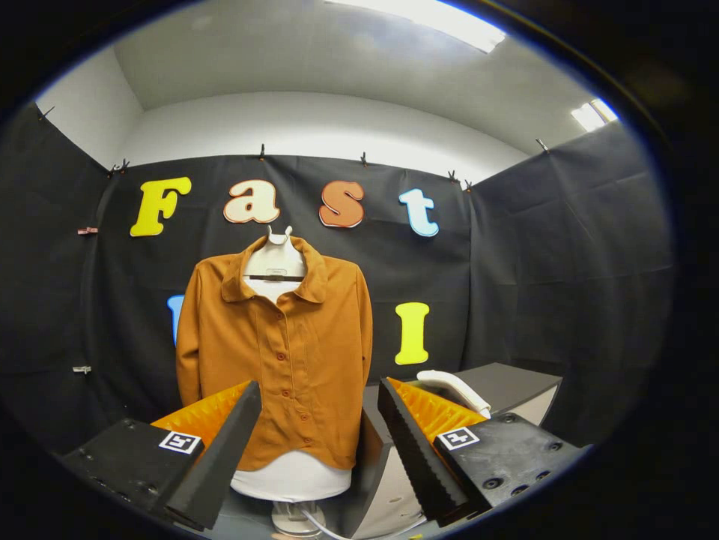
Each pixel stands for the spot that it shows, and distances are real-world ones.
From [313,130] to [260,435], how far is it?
154.9 centimetres

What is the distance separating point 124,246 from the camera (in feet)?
2.102

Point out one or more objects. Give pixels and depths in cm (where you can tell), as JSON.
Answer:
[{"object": "dark bench", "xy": [508, 386], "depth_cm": 49.5}, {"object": "white mannequin form", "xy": [291, 475]}]

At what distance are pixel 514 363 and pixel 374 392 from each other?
2.616ft

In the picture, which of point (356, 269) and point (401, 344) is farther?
point (401, 344)

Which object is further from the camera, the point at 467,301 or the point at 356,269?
the point at 467,301

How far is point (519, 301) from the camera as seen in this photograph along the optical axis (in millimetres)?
969

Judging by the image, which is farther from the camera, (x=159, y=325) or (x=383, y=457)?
(x=159, y=325)

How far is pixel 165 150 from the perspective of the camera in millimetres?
893

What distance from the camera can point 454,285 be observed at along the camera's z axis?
1.149m

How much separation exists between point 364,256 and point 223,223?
0.593 m

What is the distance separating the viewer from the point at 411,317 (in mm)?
1050

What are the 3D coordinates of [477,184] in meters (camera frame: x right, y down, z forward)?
(0.726, -0.584, 1.269)

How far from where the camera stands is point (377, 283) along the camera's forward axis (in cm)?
102.6

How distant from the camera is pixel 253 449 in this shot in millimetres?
347

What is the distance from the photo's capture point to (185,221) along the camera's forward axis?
0.763 m

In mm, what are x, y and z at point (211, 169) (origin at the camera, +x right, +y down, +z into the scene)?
(-621, -523, 846)

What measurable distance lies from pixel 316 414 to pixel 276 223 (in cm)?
77.9
